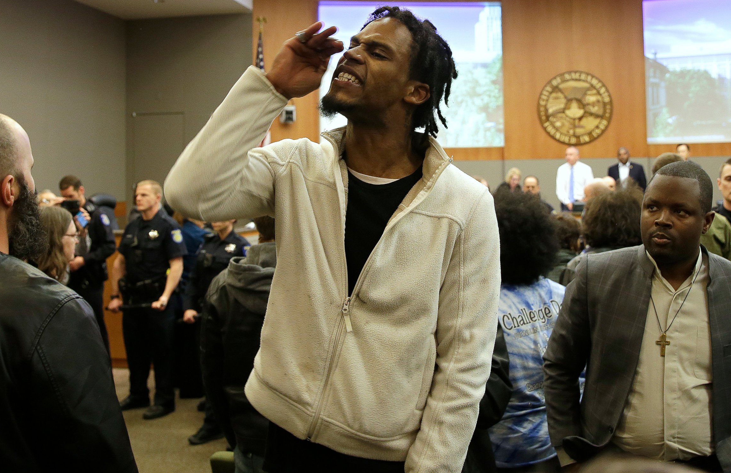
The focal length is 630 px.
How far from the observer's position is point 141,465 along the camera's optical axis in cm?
377

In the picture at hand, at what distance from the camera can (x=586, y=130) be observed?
11.2 meters

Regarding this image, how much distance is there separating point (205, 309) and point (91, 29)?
974cm

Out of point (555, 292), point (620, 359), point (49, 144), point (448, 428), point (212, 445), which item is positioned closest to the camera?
point (448, 428)

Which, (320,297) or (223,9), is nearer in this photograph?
(320,297)

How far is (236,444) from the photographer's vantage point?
2210 millimetres

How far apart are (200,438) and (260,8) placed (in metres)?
8.49

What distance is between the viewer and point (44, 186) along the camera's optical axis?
9598 mm

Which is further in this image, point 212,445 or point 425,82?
point 212,445

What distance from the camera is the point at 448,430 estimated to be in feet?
4.15

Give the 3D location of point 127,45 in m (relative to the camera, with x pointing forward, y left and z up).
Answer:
(11.34, 4.31, 3.45)

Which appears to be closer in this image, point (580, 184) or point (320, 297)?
point (320, 297)

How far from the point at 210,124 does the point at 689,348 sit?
137 cm

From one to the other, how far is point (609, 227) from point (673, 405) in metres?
1.14

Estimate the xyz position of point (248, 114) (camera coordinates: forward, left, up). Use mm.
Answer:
(1207, 226, 236)

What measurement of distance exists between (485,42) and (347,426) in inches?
436

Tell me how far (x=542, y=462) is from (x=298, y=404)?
1.12 metres

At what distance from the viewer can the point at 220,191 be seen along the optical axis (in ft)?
3.92

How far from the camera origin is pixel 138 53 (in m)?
11.3

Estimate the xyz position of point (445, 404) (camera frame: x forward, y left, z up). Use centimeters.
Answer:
(128, -16, -34)

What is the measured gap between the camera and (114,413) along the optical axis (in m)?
1.25

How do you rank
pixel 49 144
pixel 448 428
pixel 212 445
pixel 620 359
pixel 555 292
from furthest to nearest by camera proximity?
pixel 49 144 > pixel 212 445 > pixel 555 292 > pixel 620 359 > pixel 448 428

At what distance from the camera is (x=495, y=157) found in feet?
37.3
